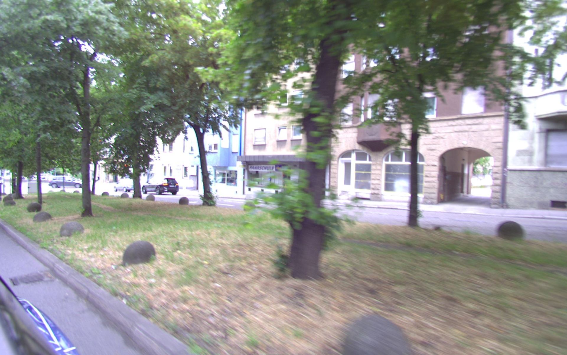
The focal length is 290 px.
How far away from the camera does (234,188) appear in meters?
27.7

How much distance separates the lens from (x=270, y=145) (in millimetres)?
24490

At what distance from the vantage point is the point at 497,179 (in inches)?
564

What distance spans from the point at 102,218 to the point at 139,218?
1015mm

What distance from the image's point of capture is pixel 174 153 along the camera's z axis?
3770 cm

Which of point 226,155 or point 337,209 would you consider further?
point 226,155

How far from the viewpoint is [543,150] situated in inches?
522

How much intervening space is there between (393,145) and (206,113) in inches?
448

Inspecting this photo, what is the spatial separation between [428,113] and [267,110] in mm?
3221

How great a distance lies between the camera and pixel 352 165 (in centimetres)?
2220

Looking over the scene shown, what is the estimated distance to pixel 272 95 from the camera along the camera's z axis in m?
3.14

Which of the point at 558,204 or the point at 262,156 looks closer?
the point at 558,204

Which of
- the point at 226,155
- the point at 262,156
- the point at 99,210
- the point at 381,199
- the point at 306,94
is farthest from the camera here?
the point at 226,155

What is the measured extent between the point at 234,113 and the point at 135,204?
5924 mm

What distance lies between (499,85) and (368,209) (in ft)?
31.0

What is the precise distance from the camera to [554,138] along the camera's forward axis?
13147 millimetres

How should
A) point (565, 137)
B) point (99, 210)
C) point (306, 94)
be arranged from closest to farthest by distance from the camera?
1. point (306, 94)
2. point (99, 210)
3. point (565, 137)

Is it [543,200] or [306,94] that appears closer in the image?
[306,94]

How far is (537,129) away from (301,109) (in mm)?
15289

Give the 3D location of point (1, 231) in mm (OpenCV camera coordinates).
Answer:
(-7278, 1405, 7716)

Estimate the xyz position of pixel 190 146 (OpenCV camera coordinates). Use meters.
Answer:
(-9.83, -3.24, 32.70)

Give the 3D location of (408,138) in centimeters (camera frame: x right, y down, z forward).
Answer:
(752, -212, 1716)

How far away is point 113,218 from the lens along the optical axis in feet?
27.3
